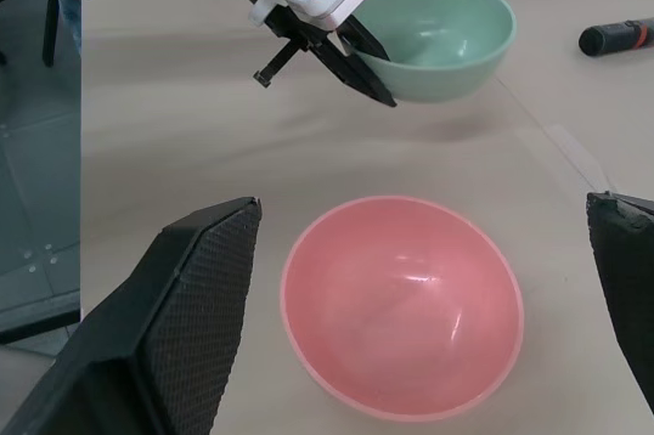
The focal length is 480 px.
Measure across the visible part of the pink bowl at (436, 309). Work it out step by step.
Real size ≈ 13.1 cm
Opposite edges: (281, 309), (522, 309)
Apparent size = 522 - 281 = 241 px
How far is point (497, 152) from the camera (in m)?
0.426
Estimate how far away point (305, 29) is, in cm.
31.5
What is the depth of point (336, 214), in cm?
28.8
